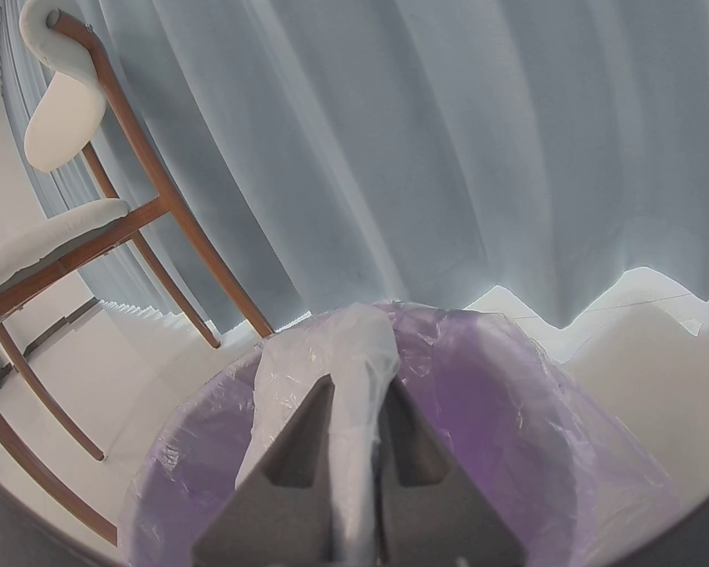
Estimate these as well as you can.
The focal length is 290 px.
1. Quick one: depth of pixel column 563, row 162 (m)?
0.249 meters
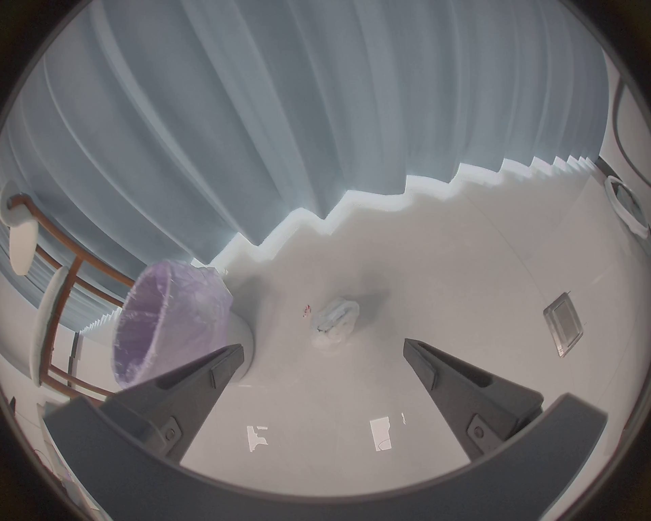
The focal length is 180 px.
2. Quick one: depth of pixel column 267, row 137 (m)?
0.344 meters
